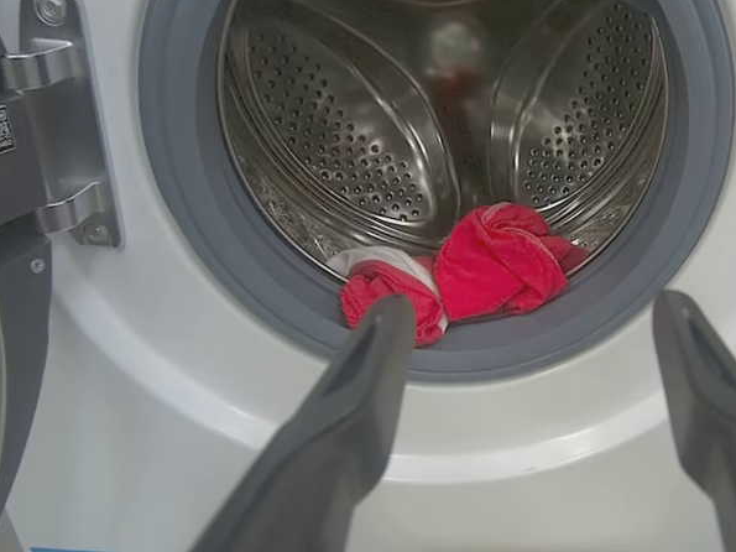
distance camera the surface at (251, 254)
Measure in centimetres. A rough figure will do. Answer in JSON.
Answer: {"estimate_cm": 40}
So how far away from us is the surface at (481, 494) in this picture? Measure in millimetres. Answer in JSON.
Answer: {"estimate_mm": 447}
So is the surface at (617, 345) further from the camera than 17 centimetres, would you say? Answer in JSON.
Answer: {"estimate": true}
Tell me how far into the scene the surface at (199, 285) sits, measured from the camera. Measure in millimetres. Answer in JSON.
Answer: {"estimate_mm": 406}
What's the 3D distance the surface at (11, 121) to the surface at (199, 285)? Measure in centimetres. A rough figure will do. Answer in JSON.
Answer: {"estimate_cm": 13}
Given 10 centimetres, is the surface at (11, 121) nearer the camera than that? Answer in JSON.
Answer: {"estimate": false}
